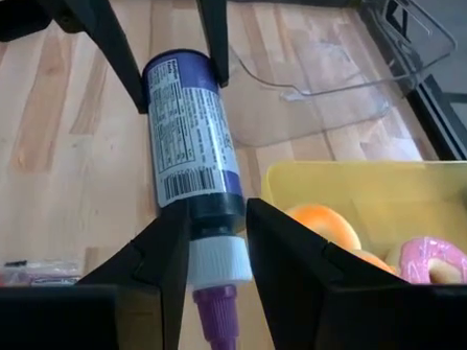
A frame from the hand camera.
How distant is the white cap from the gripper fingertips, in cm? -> That's about 1.6 cm.
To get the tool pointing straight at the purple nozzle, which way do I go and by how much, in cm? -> Slide 0.4 cm to the left and 2.0 cm down.
